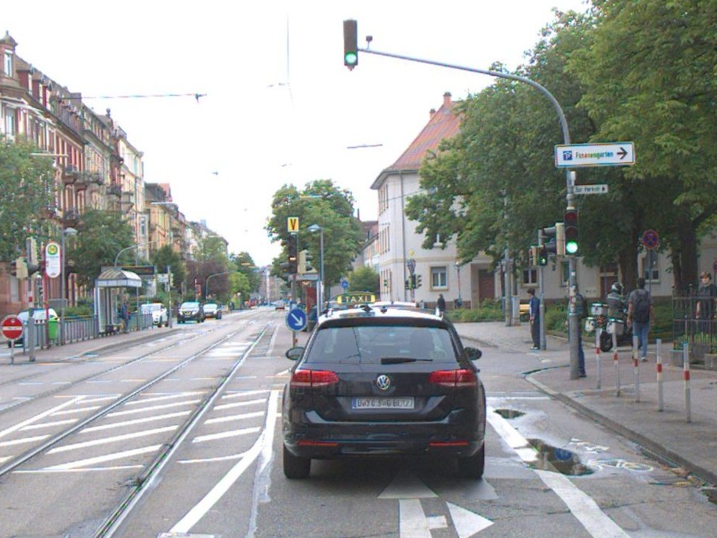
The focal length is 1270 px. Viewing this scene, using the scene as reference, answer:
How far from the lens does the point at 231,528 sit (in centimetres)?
891

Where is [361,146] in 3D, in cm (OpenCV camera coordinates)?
(15, -539, 5863)

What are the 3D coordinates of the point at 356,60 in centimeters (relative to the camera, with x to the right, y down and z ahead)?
(-5, -368, 2362)

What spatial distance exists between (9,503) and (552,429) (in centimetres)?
770

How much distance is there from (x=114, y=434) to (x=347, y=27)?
10.7 metres

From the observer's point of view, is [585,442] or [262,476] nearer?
[262,476]

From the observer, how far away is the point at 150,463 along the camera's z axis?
1230cm

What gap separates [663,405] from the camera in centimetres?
1639

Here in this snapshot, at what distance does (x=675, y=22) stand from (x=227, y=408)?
17426 millimetres

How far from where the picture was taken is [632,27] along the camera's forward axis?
31818 mm

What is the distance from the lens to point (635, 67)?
112ft

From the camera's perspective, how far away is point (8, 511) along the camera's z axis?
9480mm

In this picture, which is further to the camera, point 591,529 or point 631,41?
point 631,41

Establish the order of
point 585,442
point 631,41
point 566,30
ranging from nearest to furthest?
point 585,442 < point 631,41 < point 566,30

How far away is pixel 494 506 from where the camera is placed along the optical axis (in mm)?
9722

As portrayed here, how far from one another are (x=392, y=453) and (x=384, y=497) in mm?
371

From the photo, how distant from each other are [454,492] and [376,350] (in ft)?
4.30

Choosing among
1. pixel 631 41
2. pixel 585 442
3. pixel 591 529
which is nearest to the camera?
pixel 591 529

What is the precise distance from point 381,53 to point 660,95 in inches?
380

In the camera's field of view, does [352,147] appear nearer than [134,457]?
No

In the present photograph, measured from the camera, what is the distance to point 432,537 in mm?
8549

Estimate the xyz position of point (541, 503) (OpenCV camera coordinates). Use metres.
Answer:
(1.45, 1.77, 9.97)

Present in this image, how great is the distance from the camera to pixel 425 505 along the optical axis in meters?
9.90
